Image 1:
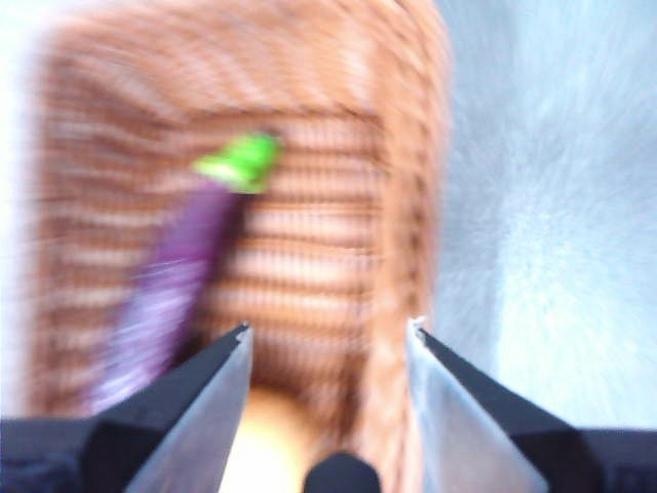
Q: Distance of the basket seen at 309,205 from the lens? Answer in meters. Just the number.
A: 0.238
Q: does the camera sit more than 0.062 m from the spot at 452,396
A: Yes
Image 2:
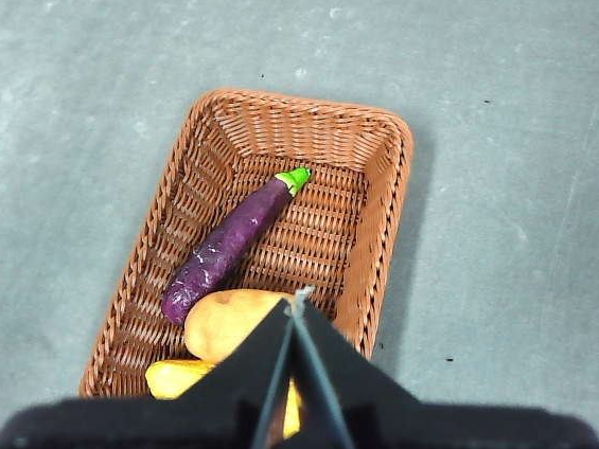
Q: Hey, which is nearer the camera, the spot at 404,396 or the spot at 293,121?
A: spot at 404,396
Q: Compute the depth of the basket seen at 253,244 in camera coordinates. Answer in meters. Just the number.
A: 0.416
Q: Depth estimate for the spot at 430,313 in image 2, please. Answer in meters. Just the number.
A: 0.392
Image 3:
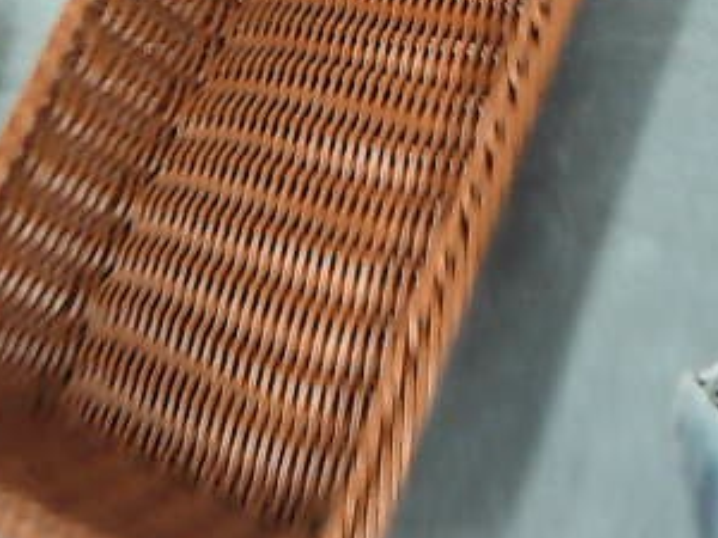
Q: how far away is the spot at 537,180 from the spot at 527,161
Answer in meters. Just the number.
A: 0.009
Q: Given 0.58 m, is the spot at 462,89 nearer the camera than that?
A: Yes
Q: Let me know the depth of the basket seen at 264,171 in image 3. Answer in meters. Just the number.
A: 0.402
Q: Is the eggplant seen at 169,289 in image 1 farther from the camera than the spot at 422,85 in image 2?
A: No
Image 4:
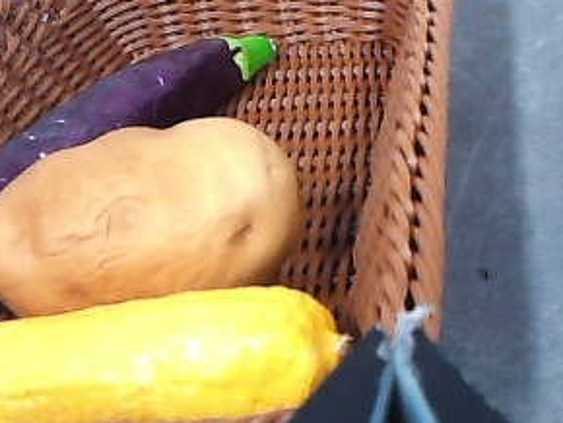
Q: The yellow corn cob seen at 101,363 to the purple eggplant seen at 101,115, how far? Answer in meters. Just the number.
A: 0.115
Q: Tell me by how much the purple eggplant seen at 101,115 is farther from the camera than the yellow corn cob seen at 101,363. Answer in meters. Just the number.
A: 0.087
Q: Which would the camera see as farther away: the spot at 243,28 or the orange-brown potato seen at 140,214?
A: spot at 243,28
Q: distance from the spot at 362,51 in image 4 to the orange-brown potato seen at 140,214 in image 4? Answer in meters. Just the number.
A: 0.183
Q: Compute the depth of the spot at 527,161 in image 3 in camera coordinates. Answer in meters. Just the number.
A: 0.377
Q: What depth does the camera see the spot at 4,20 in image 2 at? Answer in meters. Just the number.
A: 0.567
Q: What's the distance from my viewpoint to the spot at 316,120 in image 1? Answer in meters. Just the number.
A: 0.235
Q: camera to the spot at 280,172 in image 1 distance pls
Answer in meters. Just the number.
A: 0.243
